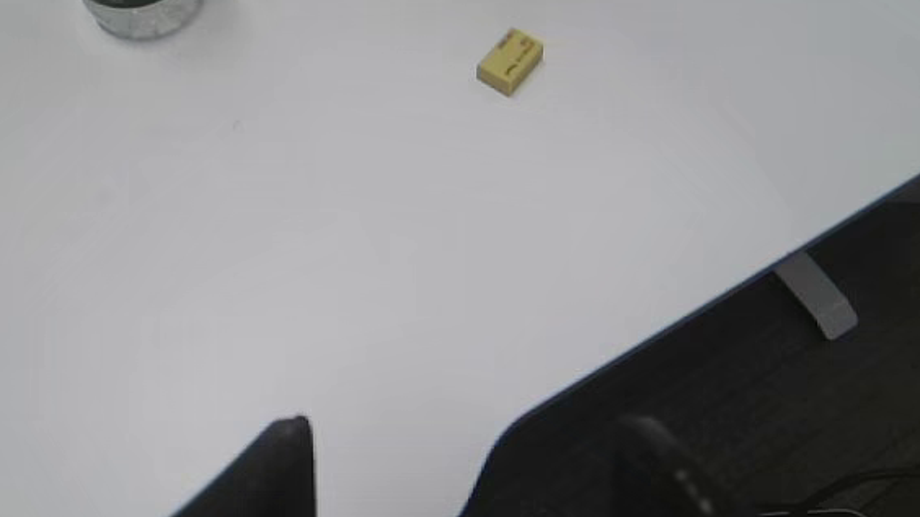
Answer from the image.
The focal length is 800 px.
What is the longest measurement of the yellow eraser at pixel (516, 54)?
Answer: 3.2 cm.
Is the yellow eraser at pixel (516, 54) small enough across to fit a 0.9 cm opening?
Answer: No.
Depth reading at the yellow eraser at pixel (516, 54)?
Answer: 40.3 cm.
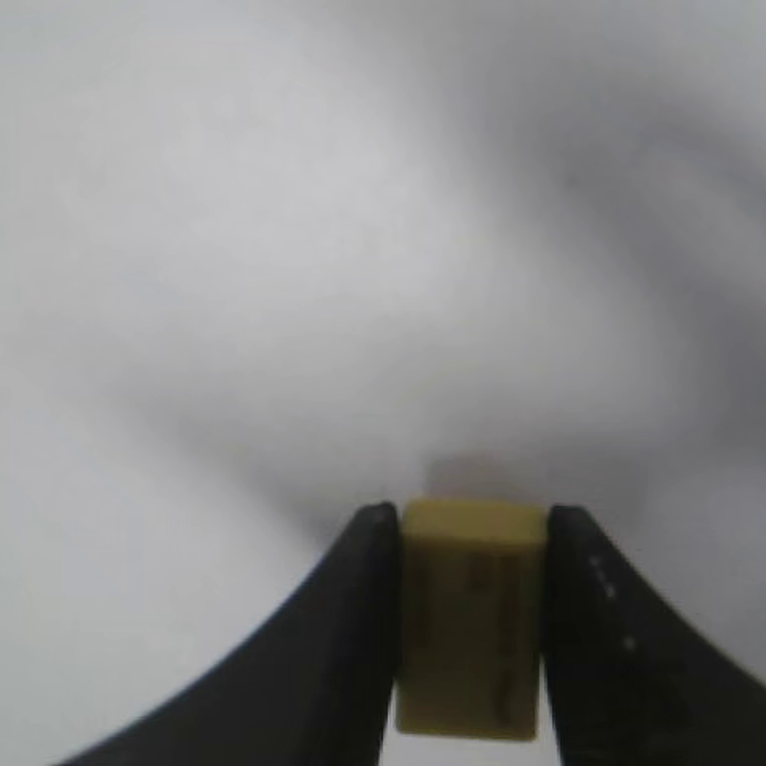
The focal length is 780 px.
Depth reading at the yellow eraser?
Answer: 10.8 cm.
